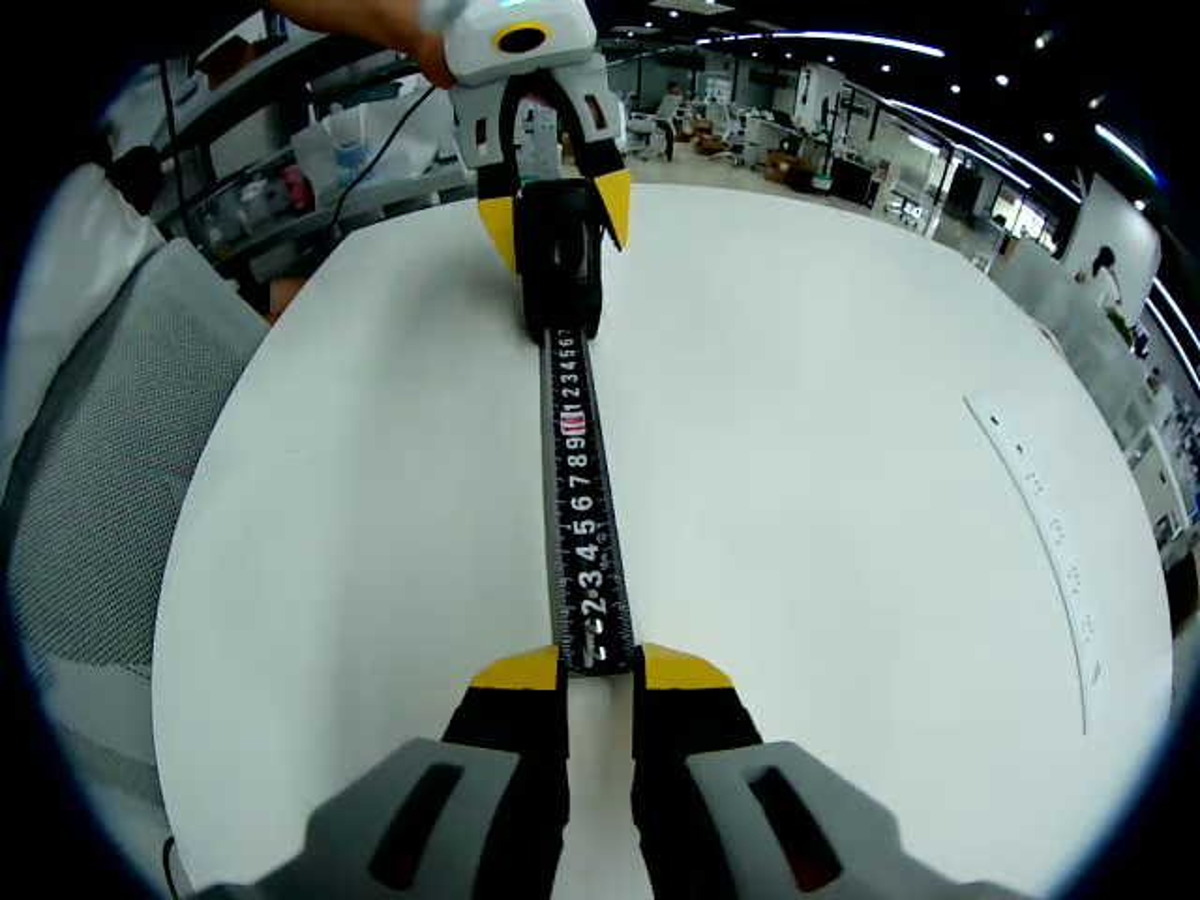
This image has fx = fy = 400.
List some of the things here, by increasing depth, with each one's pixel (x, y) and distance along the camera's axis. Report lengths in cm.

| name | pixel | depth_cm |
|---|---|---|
| cardboard box | [782, 167] | 313.9 |
| white office chair | [653, 134] | 328.4 |

